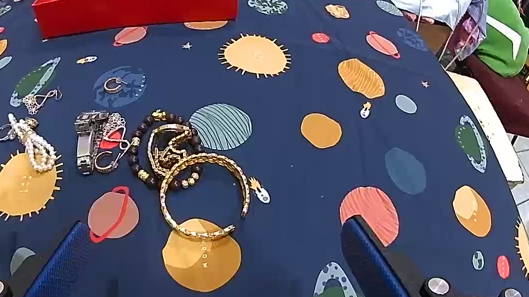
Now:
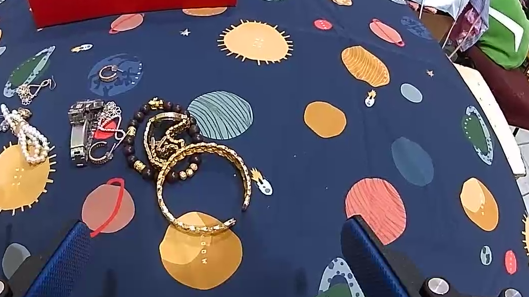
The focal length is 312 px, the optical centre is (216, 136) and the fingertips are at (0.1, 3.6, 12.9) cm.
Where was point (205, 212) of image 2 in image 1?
[206, 218]
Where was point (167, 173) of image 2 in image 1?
[170, 181]
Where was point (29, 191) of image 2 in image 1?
[37, 197]
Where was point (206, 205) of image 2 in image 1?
[207, 212]
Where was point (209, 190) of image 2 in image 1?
[209, 198]
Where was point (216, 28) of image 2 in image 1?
[217, 42]
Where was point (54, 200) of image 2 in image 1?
[61, 207]
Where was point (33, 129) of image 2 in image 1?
[40, 139]
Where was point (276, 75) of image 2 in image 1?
[275, 88]
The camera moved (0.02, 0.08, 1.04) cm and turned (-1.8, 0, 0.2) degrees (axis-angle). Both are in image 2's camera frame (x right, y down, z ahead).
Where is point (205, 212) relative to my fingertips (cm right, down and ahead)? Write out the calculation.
In image 1: (206, 218)
Lens distortion: small
With the camera's turn undone = (206, 218) rotated by (1.8, 0, -0.2) degrees = (206, 208)
Shift in y = 208 - 212 = -4 px, too small to triangulate
Estimated depth ≈ 18.3 cm
Right of the camera = (x - centre x) × depth / focal length = (205 - 216) × 18.3 / 312 = -0.6 cm
Down from the camera = (y - centre y) × depth / focal length = (212 - 136) × 18.3 / 312 = 4.5 cm
Offset = (right, down, depth) - fingertips = (-0.6, 4.5, 18.3) - (0.1, 3.6, 12.9) = (-0.7, 0.9, 5.4) cm
Between the fingers? no
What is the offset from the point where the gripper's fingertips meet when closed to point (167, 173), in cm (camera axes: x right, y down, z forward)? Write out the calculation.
In image 1: (170, 181)
Lens distortion: small
With the camera's turn undone = (170, 181) rotated by (1.8, 0, -0.2) degrees = (170, 171)
Shift in x = 170 - 167 = 3 px, too small to triangulate
Estimated depth ≈ 19.1 cm
Right of the camera = (x - centre x) × depth / focal length = (167 - 216) × 19.1 / 312 = -3.0 cm
Down from the camera = (y - centre y) × depth / focal length = (173 - 136) × 19.1 / 312 = 2.3 cm
Offset = (right, down, depth) - fingertips = (-3.0, 2.3, 19.1) - (0.1, 3.6, 12.9) = (-3.1, -1.3, 6.2) cm
Between the fingers? no
